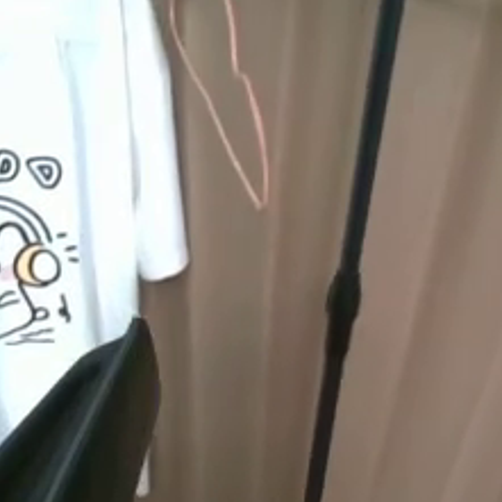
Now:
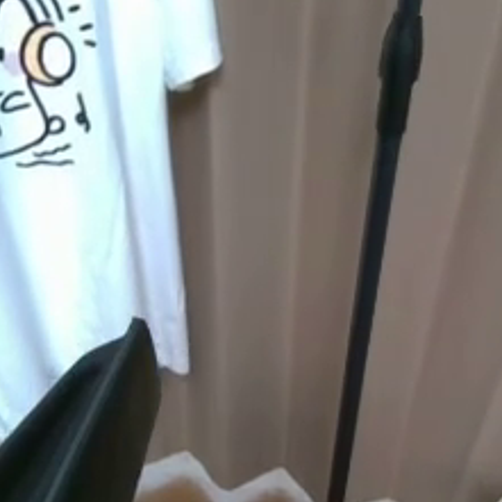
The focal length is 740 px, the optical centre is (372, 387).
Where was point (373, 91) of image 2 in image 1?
[327, 270]
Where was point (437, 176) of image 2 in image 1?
[385, 330]
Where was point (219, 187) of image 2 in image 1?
[190, 340]
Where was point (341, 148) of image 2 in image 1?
[300, 307]
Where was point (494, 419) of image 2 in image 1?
out of view
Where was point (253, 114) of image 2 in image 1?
[220, 280]
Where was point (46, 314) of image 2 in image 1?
hidden
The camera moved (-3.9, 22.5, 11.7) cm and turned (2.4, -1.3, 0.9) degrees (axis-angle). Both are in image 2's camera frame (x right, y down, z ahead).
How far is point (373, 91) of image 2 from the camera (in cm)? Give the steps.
Match in image 1: (327, 270)
Lens distortion: small
Without the rotation = (327, 270) rotated by (-2.4, 1.3, -0.9) degrees = (342, 302)
Disparity in y = 302 - 91 = 211 px
Pixels from centre = 302 - 387 = -85 px
Depth = (focal length · move down - pixels from centre · move ahead) / disparity = (740 · 22.5 - (-85) · 11.7) / 211 = (16650 - (-994.5)) / 211 = 17644.5 / 211 = 83.6 cm
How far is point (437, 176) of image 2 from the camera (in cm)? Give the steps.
Match in image 1: (385, 330)
Lens distortion: small
Without the rotation = (385, 330) rotated by (-2.4, 1.3, -0.9) degrees = (401, 361)
Disparity in y = 361 - 176 = 185 px
Pixels from centre = 361 - 387 = -26 px
Depth = (focal length · move down - pixels from centre · move ahead) / disparity = (740 · 22.5 - (-26) · 11.7) / 185 = (16650 - (-304.2)) / 185 = 16954.2 / 185 = 91.6 cm
